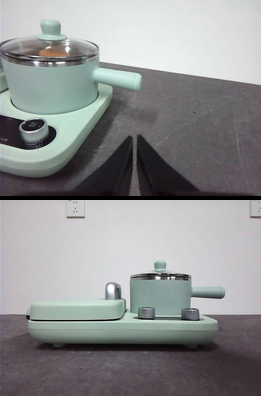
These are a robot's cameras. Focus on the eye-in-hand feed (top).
1. depth of the mint-green small steamer seen at 51,87
Give it in metres.
The mint-green small steamer seen at 51,87 sits about 0.277m away.
2. More than 0.2m between the camera and the orange-brown potato seen at 53,53? Yes or no?
yes
3. Quick one: depth of pixel 34,115, in metres?
0.291m.
4. Which of the two, pixel 39,132 or pixel 178,54, is further from the camera?
Looks like pixel 178,54.
5. Distance from camera: which is greater, pixel 235,24 or pixel 10,138?
Pixel 235,24 is more distant.
6. Please determine how far apart pixel 180,89 and pixel 34,115 are. Give it in metres.
Somewhere around 0.425m.
7. Between the orange-brown potato seen at 53,53 and the mint-green small steamer seen at 51,87, what's the distance, in metres?
Close to 0.051m.
8. I'd like the distance from the camera to pixel 137,68. Give it in metres.
0.735m or so.
